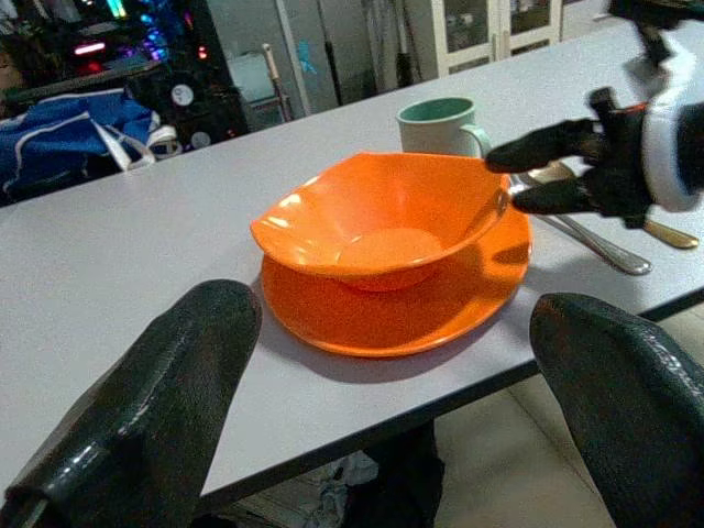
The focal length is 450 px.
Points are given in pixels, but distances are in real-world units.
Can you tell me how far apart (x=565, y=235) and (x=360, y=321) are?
0.581 feet

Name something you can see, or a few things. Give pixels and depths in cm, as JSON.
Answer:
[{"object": "silver spoon", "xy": [594, 235], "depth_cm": 34.0}]

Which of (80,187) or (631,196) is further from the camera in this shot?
(80,187)

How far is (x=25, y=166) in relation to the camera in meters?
0.801

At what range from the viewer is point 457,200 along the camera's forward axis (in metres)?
0.359

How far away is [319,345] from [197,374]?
0.734ft

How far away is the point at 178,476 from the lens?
6.8 cm

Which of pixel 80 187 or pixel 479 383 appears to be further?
pixel 80 187

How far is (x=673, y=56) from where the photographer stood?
242 mm

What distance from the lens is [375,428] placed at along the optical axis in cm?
24.8

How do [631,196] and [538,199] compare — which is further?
[538,199]

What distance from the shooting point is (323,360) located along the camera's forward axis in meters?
0.292

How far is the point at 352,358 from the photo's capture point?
28.8cm

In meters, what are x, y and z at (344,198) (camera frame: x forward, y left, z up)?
(0.395, 0.009, 0.058)

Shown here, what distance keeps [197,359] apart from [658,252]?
1.115 feet

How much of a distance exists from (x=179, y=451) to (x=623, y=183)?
24.3cm

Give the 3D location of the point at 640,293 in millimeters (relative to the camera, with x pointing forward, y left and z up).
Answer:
(286, -184, -18)

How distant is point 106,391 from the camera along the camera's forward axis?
2.37 inches
